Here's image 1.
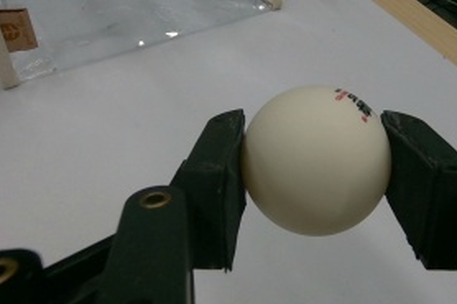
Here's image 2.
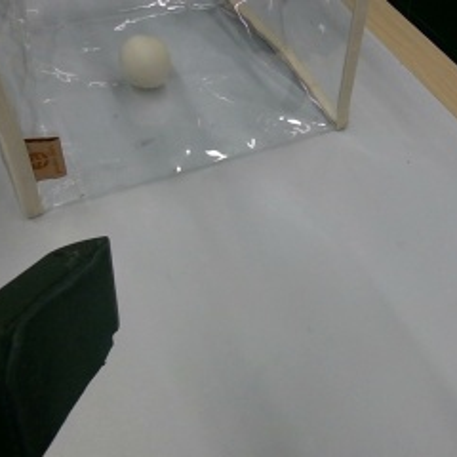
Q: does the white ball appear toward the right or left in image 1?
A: Right.
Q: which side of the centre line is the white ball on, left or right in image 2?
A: Left.
